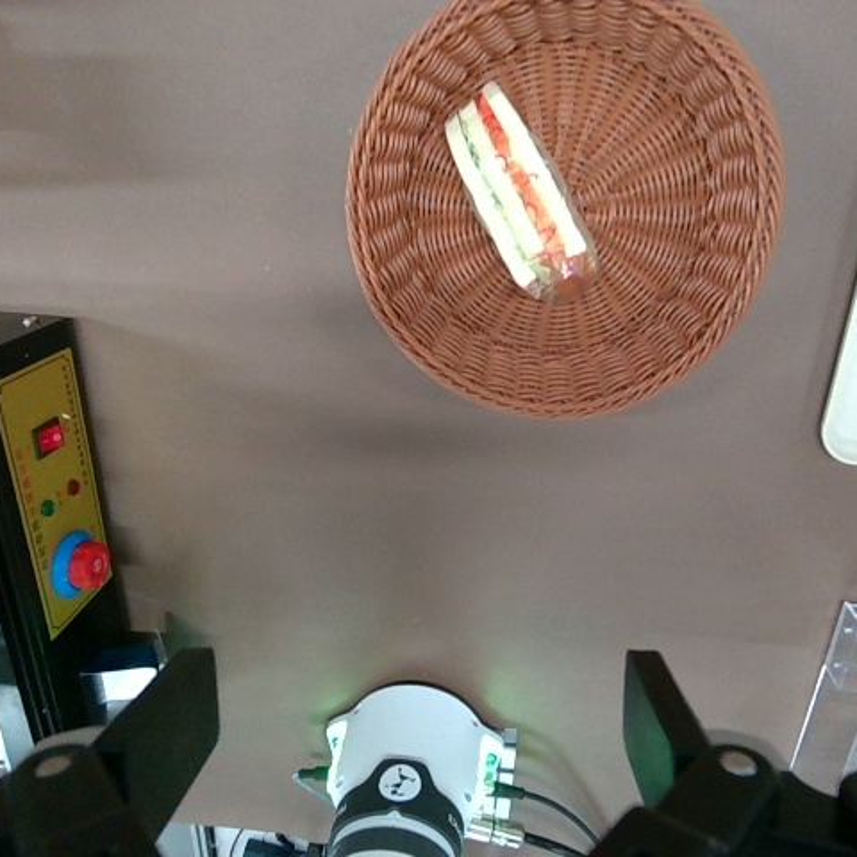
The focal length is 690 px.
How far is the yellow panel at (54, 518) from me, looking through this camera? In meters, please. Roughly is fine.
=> Around 0.57 m
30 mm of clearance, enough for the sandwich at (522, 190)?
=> No
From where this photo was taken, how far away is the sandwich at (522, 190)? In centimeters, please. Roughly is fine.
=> Around 42 cm
